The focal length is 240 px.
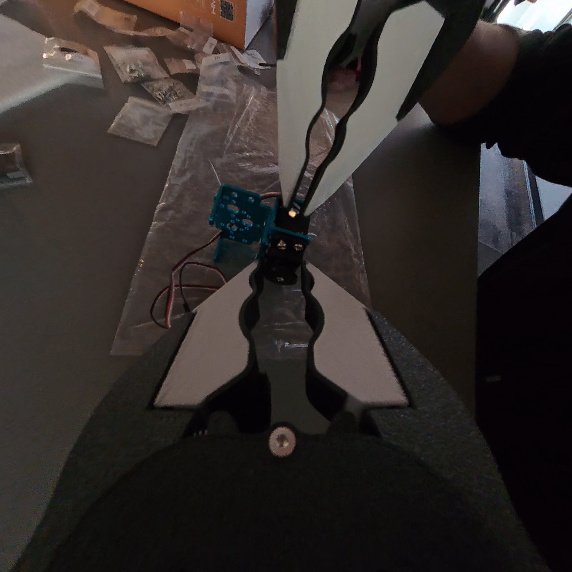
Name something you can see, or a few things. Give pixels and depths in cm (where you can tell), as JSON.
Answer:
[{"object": "orange box", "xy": [185, 15], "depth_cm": 29.4}, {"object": "black servo", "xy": [286, 253], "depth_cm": 13.9}, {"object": "small silver fastener", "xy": [292, 213], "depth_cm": 14.0}, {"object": "blue perforated metal bracket", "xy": [238, 216], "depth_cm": 15.4}, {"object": "clear plastic bag", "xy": [235, 148]}]

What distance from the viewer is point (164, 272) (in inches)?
6.63

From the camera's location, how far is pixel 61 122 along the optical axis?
0.654ft

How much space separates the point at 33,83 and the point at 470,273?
1.432ft

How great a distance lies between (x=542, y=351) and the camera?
168mm

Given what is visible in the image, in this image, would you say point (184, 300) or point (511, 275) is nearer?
point (184, 300)

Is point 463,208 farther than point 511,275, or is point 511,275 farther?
point 463,208

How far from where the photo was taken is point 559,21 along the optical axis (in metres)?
2.956

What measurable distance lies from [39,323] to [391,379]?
185 millimetres

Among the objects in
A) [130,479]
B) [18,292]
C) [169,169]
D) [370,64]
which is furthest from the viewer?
[169,169]

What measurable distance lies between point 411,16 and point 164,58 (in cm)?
28.8

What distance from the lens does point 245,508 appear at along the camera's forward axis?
42mm

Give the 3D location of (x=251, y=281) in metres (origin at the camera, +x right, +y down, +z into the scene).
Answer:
(-0.016, -0.002, 0.115)

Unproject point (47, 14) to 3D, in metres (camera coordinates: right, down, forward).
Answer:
(-0.250, -0.285, 0.252)

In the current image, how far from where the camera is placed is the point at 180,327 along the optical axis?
86 mm

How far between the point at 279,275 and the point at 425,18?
0.135m

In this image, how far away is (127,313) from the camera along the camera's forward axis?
0.498 feet

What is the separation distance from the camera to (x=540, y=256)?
207mm
